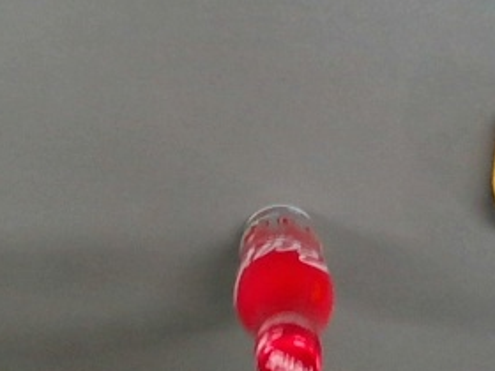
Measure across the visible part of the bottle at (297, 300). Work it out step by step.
Physical size ≈ 4.6 cm
Edge pixels: (236, 292), (330, 305)
Size in pixels = √((330 − 236)² + (305 − 292)²) = 95 px
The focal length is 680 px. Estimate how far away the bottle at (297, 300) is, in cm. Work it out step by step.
Distance = focal length × physical size ÷ size in pixels = 680 × 4.6 ÷ 95 = 32.9 cm
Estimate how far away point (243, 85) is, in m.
0.437
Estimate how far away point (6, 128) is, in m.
0.441
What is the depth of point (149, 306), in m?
0.467
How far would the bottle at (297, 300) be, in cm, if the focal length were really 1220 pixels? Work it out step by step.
Distance = focal length × physical size ÷ size in pixels = 1220 × 4.6 ÷ 95 = 59.1 cm
